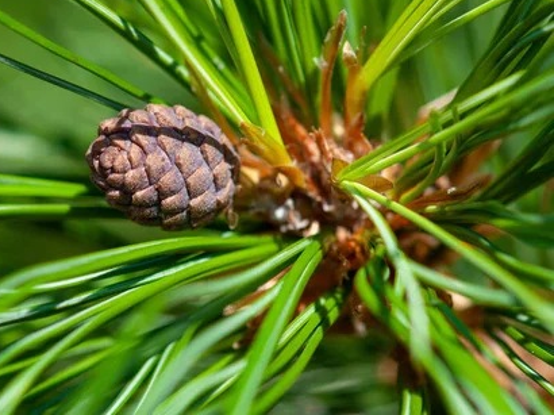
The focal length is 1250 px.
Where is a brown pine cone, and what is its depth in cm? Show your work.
Position in the image: (165, 166)
Endpoints: (89, 145), (235, 187)
Size in pixels = sqrt((235 - 89)^2 + (187 - 145)^2) = 152 px
True size: about 2.0 cm
Depth = focal length * true size / size in pixels = 1250 * 2.0 / 152 = 16.4 cm
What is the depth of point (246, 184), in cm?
18.2
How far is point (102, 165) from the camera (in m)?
0.163
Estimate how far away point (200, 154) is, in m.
0.167
